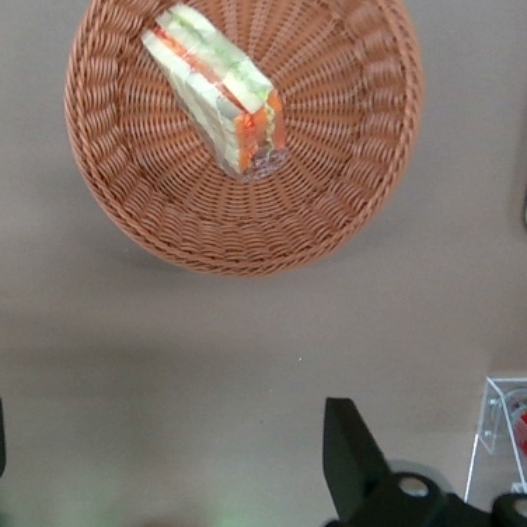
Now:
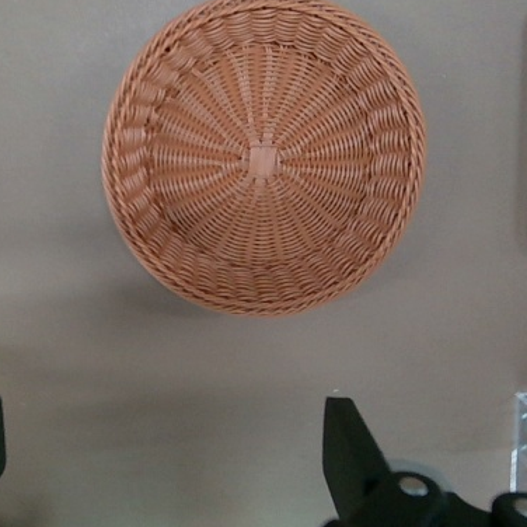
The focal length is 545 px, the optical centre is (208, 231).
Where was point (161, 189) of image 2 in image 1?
[131, 130]
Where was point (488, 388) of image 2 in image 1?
[458, 371]
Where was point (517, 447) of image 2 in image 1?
[480, 432]
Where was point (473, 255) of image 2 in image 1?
[459, 231]
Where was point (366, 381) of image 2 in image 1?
[332, 352]
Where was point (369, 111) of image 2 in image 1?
[365, 63]
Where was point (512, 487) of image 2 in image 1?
[469, 470]
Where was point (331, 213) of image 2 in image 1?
[312, 172]
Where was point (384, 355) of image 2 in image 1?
[354, 327]
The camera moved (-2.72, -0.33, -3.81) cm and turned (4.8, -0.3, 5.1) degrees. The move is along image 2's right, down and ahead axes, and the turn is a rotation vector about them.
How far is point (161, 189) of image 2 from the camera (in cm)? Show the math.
Match in image 1: (131, 130)
Lens distortion: small
Without the rotation = (131, 130) rotated by (-4.8, 0.3, -5.1) degrees = (128, 184)
Parallax in x = 128 - 161 = -33 px
Pixels from centre = 128 - 208 = -80 px
Depth = (focal length * move right - pixels from centre * move ahead) / parallax = (545 * (-2.72) - (-80) * (-3.81)) / (-33) = (-1482.4 - 304.8) / (-33) = -1787.2 / (-33) = 54.2 cm
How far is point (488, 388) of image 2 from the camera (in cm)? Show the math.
Match in image 1: (458, 371)
Lens distortion: small
Without the rotation = (458, 371) rotated by (-4.8, 0.3, -5.1) degrees = (481, 397)
Parallax in y = 397 - 388 = 9 px, too small to triangulate
Depth ≈ 60.5 cm
